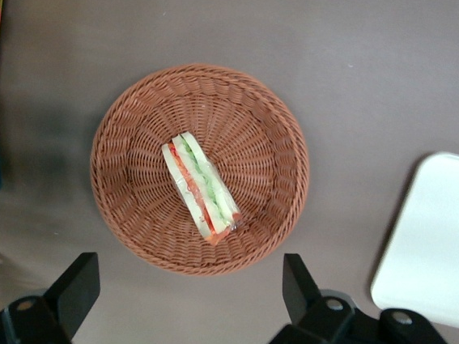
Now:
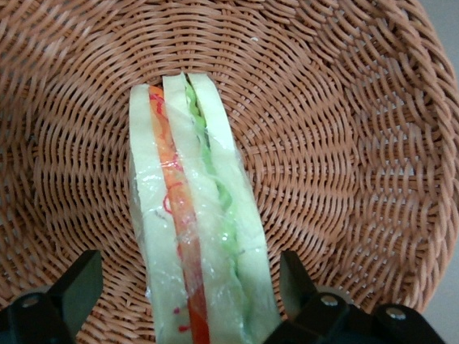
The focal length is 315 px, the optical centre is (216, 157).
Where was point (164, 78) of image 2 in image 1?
[172, 139]
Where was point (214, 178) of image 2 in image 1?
[201, 174]
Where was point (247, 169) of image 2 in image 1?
[221, 161]
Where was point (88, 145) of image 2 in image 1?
[152, 173]
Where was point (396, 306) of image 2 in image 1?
on the gripper
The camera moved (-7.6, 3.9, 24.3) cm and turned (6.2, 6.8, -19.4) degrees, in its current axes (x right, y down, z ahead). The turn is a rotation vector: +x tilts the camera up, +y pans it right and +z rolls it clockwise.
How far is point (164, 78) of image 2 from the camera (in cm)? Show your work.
In image 1: (172, 139)
Lens distortion: small
With the camera's turn undone = (172, 139) rotated by (-6.2, -6.8, 19.4) degrees = (137, 152)
Disparity in y = 152 - 78 = 74 px
Pixels from centre = 152 - 157 = -5 px
Depth = (focal length · move down - pixels from centre · move ahead) / disparity = (315 · 3.9 - (-5) · 24.3) / 74 = (1228.5 - (-121.5)) / 74 = 1350 / 74 = 18.2 cm
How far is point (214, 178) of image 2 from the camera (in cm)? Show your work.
In image 1: (201, 174)
Lens distortion: small
With the camera's turn undone = (201, 174) rotated by (-6.2, -6.8, 19.4) degrees = (153, 196)
Disparity in x = 153 - 214 = -61 px
Pixels from centre = 153 - 216 = -63 px
Depth = (focal length · move right - pixels from centre · move ahead) / disparity = (315 · (-7.6) - (-63) · 24.3) / (-61) = (-2394 - (-1530.9)) / (-61) = -863.1 / (-61) = 14.1 cm
